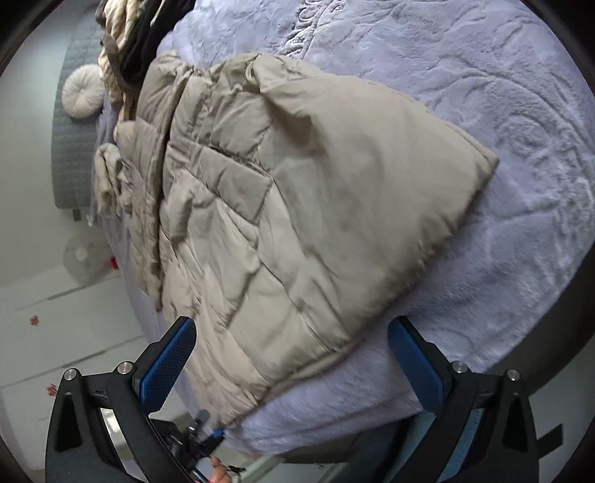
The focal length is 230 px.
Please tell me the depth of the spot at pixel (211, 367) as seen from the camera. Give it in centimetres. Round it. 25 cm.
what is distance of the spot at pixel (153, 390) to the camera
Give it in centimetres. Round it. 6 cm.
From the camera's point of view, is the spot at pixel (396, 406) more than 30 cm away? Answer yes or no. No.
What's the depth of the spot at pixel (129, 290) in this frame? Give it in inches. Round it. 40 in.
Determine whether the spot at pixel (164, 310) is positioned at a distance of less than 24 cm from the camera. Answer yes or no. No.
